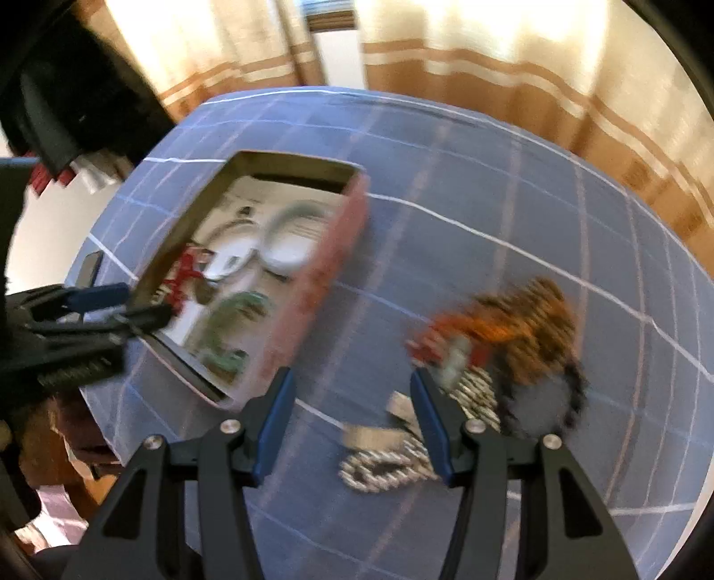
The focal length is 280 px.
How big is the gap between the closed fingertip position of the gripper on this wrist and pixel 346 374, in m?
0.055

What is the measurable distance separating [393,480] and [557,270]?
21.1 centimetres

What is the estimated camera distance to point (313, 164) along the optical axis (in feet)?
0.709

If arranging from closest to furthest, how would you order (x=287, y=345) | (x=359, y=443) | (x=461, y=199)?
(x=359, y=443)
(x=287, y=345)
(x=461, y=199)

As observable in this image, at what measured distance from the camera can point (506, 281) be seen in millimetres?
190

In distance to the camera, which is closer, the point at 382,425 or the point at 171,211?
the point at 382,425

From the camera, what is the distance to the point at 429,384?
3.84 inches

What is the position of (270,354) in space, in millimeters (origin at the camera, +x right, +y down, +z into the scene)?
(-48, 30, 161)

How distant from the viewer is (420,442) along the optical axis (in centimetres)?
15.6

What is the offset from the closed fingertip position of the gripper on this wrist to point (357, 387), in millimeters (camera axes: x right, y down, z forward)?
(5, 20, 50)

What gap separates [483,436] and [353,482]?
12.0 centimetres

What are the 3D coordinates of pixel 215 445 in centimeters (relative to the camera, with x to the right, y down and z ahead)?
(-3.9, 4.1, 6.5)

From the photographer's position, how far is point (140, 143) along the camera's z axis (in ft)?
2.302

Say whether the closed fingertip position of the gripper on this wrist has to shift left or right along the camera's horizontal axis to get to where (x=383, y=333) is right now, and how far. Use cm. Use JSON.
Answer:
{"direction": "right", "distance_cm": 2.3}

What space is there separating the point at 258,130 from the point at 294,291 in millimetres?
291

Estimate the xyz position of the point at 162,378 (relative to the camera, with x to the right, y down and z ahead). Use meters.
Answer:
(-0.170, 0.067, 0.200)

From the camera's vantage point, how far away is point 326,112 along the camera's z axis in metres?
0.300

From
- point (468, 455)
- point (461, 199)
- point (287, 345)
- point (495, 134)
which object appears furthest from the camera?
point (495, 134)

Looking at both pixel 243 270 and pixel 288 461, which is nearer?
pixel 288 461

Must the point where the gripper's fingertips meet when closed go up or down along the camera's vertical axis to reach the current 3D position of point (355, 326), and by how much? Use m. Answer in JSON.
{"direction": "up", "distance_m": 0.021}

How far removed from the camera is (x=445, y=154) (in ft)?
0.801

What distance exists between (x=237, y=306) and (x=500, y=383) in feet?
0.684

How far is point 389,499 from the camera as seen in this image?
5.79 inches

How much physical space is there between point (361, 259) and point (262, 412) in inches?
6.06

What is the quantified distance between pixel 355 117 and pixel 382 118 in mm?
34

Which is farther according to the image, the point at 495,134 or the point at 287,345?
the point at 495,134

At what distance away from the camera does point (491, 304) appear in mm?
180
